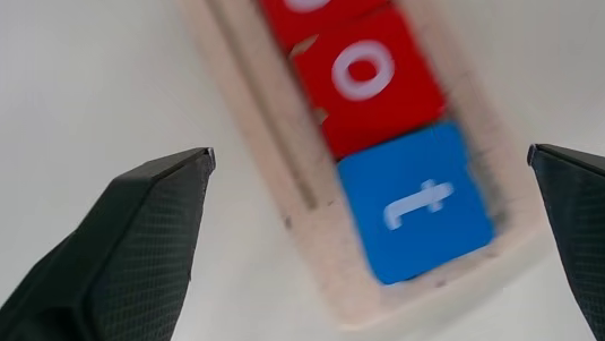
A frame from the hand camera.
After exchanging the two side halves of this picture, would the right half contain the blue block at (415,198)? no
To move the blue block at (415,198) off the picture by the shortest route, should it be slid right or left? right
